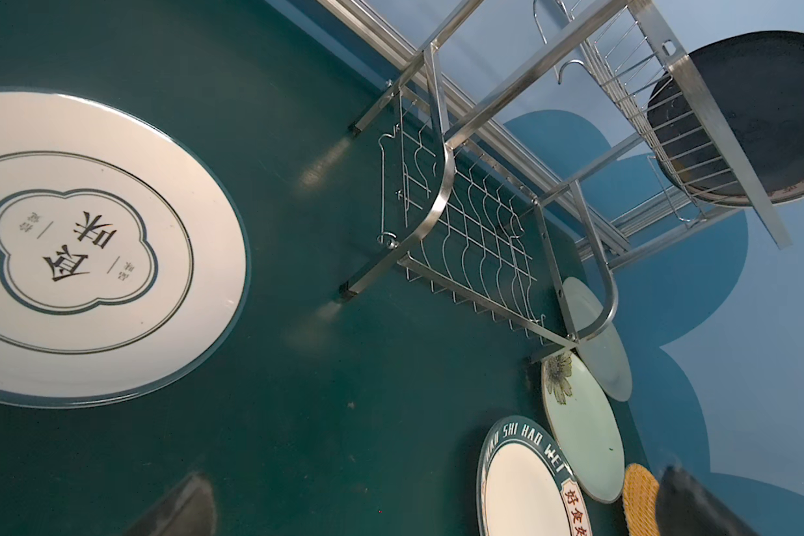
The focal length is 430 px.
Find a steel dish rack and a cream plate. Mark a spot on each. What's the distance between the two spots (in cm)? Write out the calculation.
Steel dish rack: at (446, 249), depth ≈ 56.4 cm
Cream plate: at (34, 254), depth ≈ 25.1 cm
Offset across the image ≈ 24.5 cm
Depth offset = 56.4 - 25.1 = 31.3 cm
Distance = √(offset across the image² + depth offset²) = √(24.5² + 31.3²) = 39.7 cm
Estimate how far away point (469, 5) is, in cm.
44.9
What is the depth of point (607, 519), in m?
0.565
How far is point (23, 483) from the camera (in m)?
0.212
